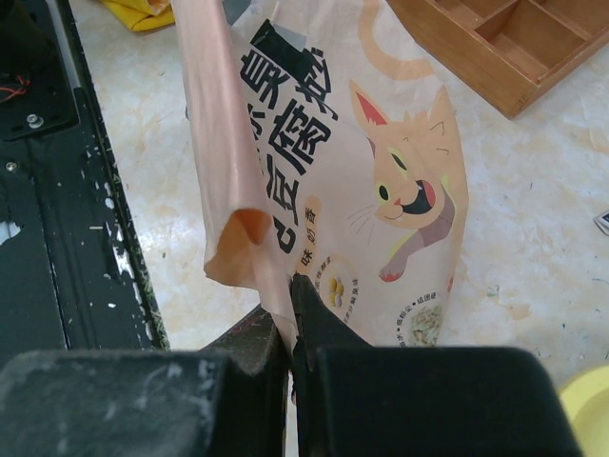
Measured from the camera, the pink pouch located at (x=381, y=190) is 207 mm away.
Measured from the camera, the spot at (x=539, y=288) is 320 mm away.
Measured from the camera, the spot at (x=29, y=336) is 289 mm away.
